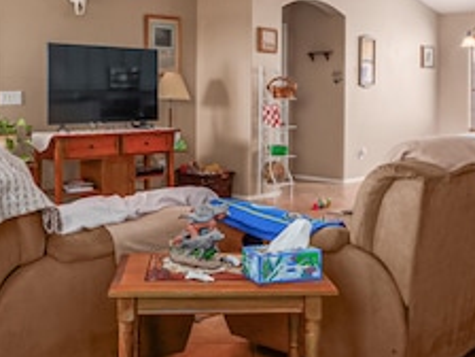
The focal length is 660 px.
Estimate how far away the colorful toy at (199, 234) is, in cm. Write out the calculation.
Endpoints: (207, 200), (207, 269)
Physical size ≈ 23.2 cm
Size in the image = 269 - 200 = 69 px
Distance from the camera = focal length × physical size / size in the image = 660 × 23.2 / 69 = 221.9 cm
